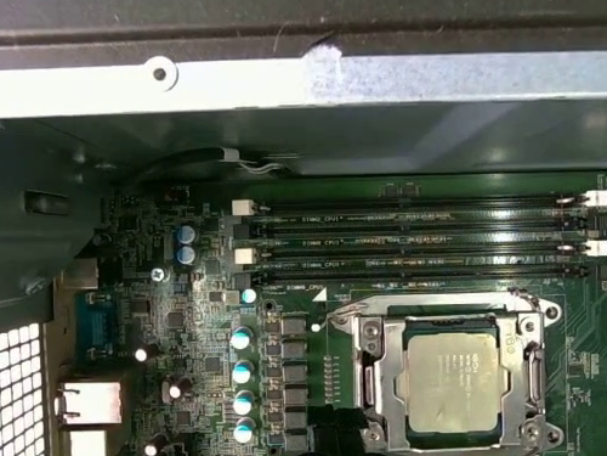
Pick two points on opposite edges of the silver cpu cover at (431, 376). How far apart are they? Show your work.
True span ≈ 8.3 cm
Opposite edges: (355, 379), (544, 374)
Apparent span = sqrt((544 - 355)^2 + (379 - 374)^2) = 189 px
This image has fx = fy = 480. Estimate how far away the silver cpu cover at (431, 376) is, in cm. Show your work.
Depth = focal length * true span / apparent span = 480 * 8.3 / 189 = 21.1 cm
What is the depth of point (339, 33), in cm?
6.7
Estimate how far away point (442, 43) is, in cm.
6.6
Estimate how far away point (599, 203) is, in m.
0.196
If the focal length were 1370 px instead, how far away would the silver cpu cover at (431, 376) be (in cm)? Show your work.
Depth = focal length * true span / apparent span = 1370 * 8.3 / 189 = 60.2 cm
